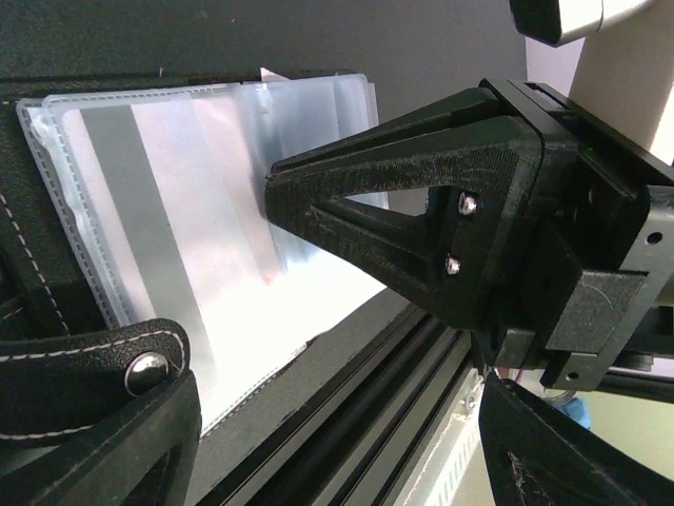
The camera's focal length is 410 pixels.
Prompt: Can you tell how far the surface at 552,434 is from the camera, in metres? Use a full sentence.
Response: The surface at 552,434 appears at a camera distance of 0.07 metres.

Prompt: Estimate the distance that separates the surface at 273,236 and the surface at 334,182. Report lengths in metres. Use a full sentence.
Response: The distance of the surface at 273,236 from the surface at 334,182 is about 0.03 metres.

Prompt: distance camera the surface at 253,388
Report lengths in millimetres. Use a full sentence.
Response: The estimated depth of the surface at 253,388 from the camera is 138 millimetres.

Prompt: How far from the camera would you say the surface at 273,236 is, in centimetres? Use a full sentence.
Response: In camera coordinates, the surface at 273,236 has a depth of 14 centimetres.

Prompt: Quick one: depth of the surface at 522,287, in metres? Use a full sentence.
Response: The depth of the surface at 522,287 is 0.12 metres.

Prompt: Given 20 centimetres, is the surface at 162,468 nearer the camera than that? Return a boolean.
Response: true

